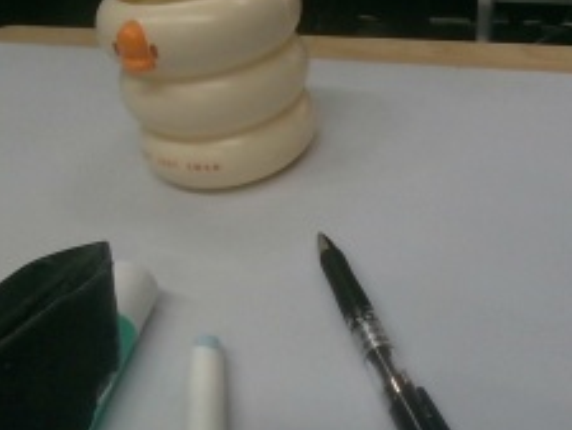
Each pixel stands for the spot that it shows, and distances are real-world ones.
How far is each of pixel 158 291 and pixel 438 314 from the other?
0.123 metres

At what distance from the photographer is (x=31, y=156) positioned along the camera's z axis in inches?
14.88

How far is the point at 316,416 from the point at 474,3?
183.2 centimetres

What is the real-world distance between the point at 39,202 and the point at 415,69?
0.263 m

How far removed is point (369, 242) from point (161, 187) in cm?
13.1

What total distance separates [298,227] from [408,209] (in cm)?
5.4

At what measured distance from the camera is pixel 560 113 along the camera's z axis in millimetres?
317

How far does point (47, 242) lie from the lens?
296mm

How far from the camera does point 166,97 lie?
273 mm

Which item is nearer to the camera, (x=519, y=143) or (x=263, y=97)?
(x=263, y=97)

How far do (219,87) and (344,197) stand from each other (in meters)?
0.081

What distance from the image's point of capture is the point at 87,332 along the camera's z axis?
0.077 m

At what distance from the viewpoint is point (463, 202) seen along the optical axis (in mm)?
265

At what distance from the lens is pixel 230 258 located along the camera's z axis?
0.856 ft

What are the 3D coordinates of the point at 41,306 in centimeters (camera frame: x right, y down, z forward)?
(-3.0, 1.1, 7.0)

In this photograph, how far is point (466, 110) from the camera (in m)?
0.337

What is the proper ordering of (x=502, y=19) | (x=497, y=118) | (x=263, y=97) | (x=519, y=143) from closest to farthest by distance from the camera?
(x=263, y=97) < (x=519, y=143) < (x=497, y=118) < (x=502, y=19)

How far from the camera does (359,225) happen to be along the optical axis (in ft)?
0.866

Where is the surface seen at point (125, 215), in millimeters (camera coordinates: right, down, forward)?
(-85, 0, 304)

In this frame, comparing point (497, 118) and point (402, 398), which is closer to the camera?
point (402, 398)

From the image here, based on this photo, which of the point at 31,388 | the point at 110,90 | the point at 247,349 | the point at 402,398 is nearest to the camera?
the point at 31,388

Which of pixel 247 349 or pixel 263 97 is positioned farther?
pixel 263 97

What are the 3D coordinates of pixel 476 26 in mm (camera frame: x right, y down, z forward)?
(563, -553, 1602)
